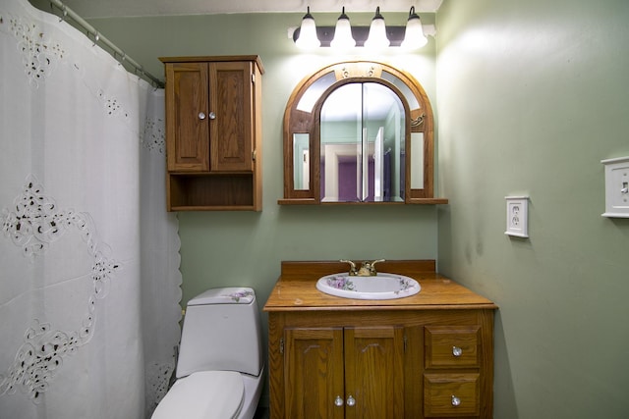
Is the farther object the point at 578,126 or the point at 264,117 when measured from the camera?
the point at 264,117

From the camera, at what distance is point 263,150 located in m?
1.58

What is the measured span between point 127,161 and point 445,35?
1.71m

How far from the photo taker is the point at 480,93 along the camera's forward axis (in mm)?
1169

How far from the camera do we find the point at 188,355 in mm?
1337

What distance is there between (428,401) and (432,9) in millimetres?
1984

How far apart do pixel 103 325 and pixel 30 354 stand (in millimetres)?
236

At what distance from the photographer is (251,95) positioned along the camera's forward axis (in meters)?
1.38

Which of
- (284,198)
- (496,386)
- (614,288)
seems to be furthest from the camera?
(284,198)

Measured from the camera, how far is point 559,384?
0.79 m

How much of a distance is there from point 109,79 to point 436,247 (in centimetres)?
181

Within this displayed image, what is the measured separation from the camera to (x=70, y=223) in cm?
94

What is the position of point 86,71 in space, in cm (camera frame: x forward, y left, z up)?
(103, 85, 52)

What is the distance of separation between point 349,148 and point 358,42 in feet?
1.90

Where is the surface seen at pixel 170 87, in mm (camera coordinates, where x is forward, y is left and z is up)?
(1374, 724, 613)

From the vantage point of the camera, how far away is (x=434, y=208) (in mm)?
1611

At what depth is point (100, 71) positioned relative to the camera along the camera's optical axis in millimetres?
1085

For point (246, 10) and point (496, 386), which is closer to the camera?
point (496, 386)

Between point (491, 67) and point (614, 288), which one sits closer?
point (614, 288)

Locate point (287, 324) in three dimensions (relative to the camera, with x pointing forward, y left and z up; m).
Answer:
(1.10, 0.11, -0.46)

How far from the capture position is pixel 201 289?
1.59 metres

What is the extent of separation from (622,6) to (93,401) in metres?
1.96

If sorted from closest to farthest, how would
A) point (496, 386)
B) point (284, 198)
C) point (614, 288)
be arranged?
point (614, 288), point (496, 386), point (284, 198)
